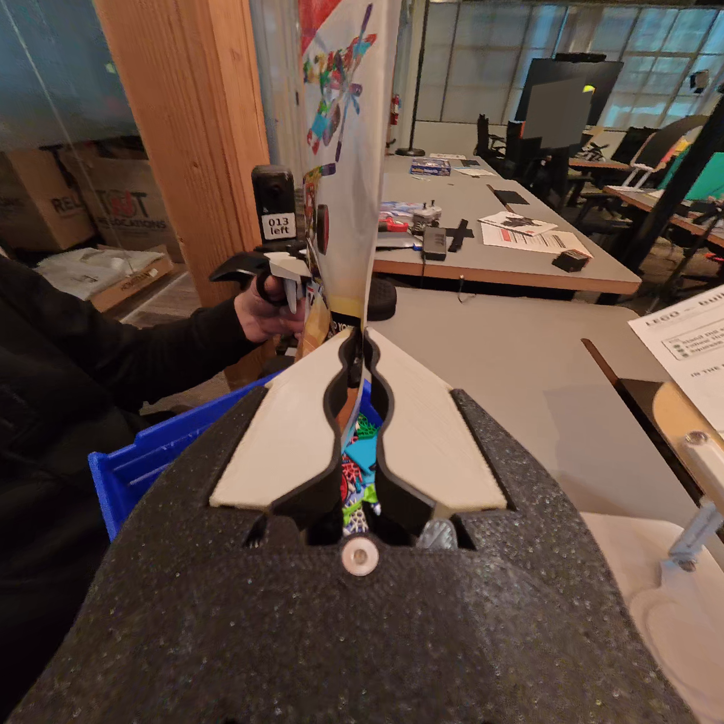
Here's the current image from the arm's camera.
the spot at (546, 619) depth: 4.4 cm
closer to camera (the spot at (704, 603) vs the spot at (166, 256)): the spot at (704, 603)
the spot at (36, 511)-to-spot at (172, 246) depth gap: 233.5 cm
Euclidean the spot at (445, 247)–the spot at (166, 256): 238.0 cm
